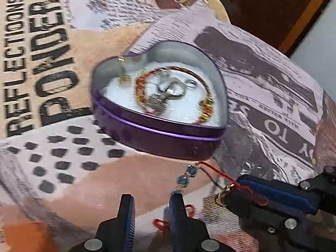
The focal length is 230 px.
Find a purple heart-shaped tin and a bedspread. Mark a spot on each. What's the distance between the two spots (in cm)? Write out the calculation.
Purple heart-shaped tin: pixel (164, 135), depth ≈ 14.2 cm
Bedspread: pixel (4, 135), depth ≈ 14.6 cm
Gap in the image plane ≈ 11.8 cm
Depth gap = 14.6 - 14.2 = 0.4 cm
Straight-line distance = √(gap in the image plane² + depth gap²) = √(11.8² + 0.4²) = 11.8 cm
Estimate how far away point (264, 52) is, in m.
0.269
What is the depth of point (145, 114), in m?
0.137
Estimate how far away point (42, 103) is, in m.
0.169
